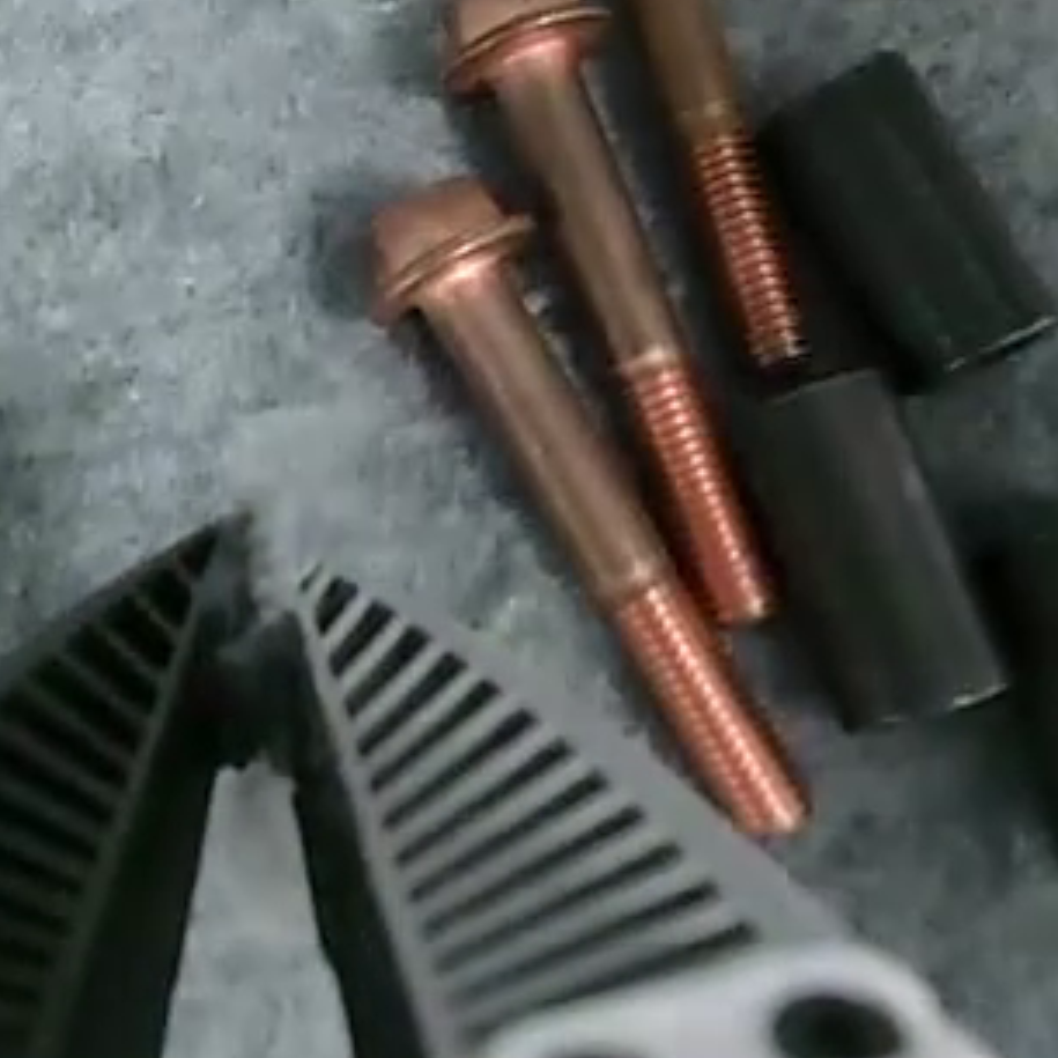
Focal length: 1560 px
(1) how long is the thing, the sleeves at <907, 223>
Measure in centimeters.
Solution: 3.3 cm
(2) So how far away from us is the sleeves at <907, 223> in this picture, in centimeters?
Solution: 15.9 cm
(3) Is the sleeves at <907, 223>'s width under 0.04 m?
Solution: Yes
